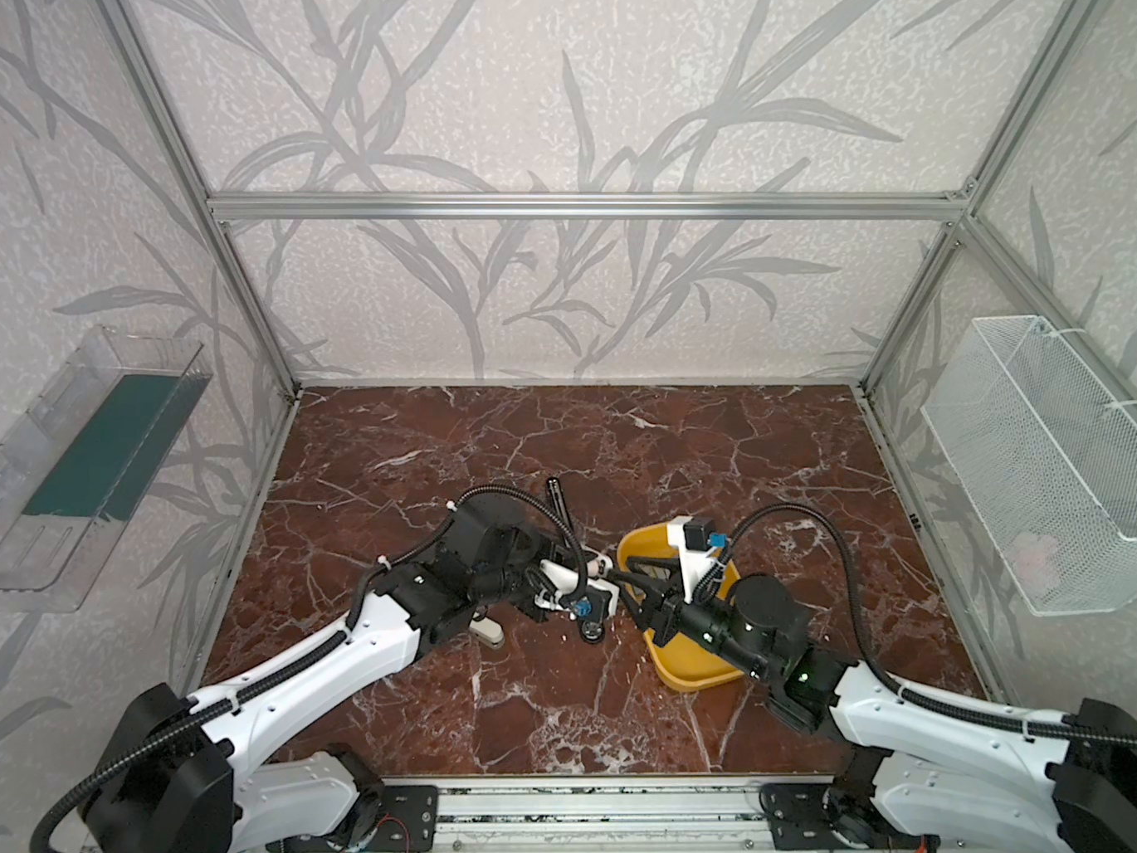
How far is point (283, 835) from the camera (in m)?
0.737
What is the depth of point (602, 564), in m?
0.776
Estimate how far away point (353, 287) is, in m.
1.101
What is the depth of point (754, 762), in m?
0.802
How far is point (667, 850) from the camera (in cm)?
74.2
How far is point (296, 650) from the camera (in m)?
0.496
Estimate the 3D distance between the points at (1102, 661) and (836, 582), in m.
0.317
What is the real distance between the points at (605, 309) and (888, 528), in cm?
62.5
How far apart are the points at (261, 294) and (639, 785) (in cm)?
100.1
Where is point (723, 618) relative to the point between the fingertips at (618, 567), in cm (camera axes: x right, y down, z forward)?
10.6, 3.7, -9.5
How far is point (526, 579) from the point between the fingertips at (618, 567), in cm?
14.7
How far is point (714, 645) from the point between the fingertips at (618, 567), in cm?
14.7
